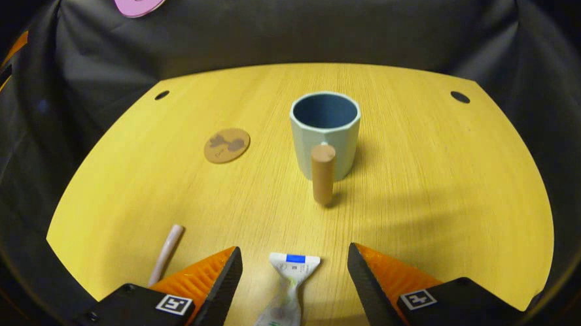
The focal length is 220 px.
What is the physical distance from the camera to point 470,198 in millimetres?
217

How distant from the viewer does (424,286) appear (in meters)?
0.072

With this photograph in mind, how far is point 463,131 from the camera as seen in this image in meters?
0.300

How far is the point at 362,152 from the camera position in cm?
30.4

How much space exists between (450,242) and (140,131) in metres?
0.675

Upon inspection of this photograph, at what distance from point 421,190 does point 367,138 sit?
0.426 feet

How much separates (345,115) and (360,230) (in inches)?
6.50

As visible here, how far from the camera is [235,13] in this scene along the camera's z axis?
40.6cm

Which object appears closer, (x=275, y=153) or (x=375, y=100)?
(x=275, y=153)

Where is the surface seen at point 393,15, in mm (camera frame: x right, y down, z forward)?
(261, -429, 356)

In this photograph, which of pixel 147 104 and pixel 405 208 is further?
pixel 147 104

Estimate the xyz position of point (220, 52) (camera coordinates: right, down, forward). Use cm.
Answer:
(-21.4, -38.1, 53.1)

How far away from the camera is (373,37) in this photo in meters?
0.434

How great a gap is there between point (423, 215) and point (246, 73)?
0.592 m

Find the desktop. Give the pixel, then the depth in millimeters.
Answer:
[462, 183], 235 millimeters

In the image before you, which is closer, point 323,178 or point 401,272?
point 401,272

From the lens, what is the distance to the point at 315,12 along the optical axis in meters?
0.397

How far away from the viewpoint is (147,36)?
0.437m
